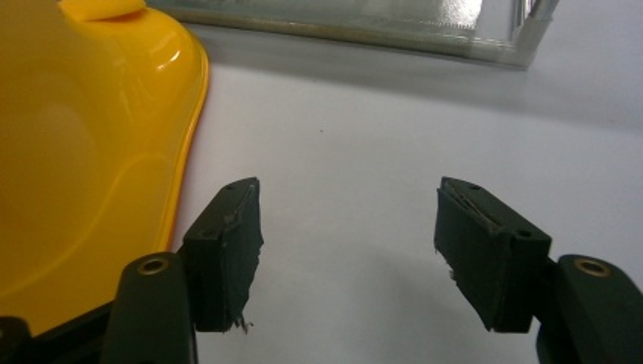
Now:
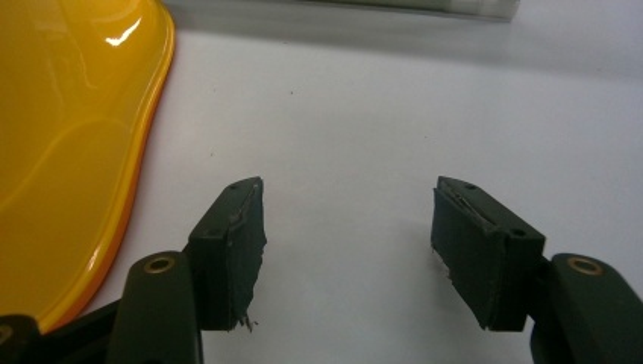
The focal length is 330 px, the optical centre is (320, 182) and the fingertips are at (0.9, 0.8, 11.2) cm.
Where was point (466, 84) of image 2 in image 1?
[486, 128]
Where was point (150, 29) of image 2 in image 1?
[188, 62]
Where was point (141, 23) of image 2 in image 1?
[180, 55]
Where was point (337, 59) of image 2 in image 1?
[364, 99]
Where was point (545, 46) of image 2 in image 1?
[559, 95]
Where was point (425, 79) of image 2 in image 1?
[447, 122]
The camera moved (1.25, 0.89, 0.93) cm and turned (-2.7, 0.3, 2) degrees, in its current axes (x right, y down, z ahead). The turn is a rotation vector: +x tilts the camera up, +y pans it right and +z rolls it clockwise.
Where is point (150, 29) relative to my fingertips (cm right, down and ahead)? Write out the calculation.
In image 1: (188, 62)
Lens distortion: small
With the camera's turn undone = (188, 62) rotated by (2.7, -0.3, -2) degrees = (179, 49)
Disparity in x = 179 - 150 = 29 px
Pixels from centre = 179 - 320 = -141 px
Depth = (focal length * move right - pixels from centre * move ahead) / disparity = (330 * 1.25 - (-141) * 0.93) / 29 = (412.5 - (-131.13)) / 29 = 543.63 / 29 = 18.7 cm
Right of the camera = (x - centre x) * depth / focal length = (150 - 320) * 18.7 / 330 = -9.6 cm
Down from the camera = (y - centre y) * depth / focal length = (29 - 182) * 18.7 / 330 = -8.7 cm
From the fingertips = (right, down, depth) - fingertips = (-9.6, -8.7, 18.7) - (0.9, 0.8, 11.2) = (-10.5, -9.5, 7.5) cm
If I closed now, would that point be between the fingertips? no
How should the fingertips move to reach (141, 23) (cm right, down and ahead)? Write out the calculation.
In image 1: (180, 55)
Lens distortion: small
With the camera's turn undone = (180, 55) rotated by (2.7, -0.3, -2) degrees = (171, 42)
Disparity in x = 171 - 141 = 30 px
Pixels from centre = 171 - 320 = -149 px
Depth = (focal length * move right - pixels from centre * move ahead) / disparity = (330 * 1.25 - (-149) * 0.93) / 30 = (412.5 - (-138.57)) / 30 = 551.07 / 30 = 18.4 cm
Right of the camera = (x - centre x) * depth / focal length = (141 - 320) * 18.4 / 330 = -10.0 cm
Down from the camera = (y - centre y) * depth / focal length = (23 - 182) * 18.4 / 330 = -8.9 cm
From the fingertips = (right, down, depth) - fingertips = (-10.0, -8.9, 18.4) - (0.9, 0.8, 11.2) = (-10.9, -9.7, 7.2) cm
If I closed now, would that point be between the fingertips? no
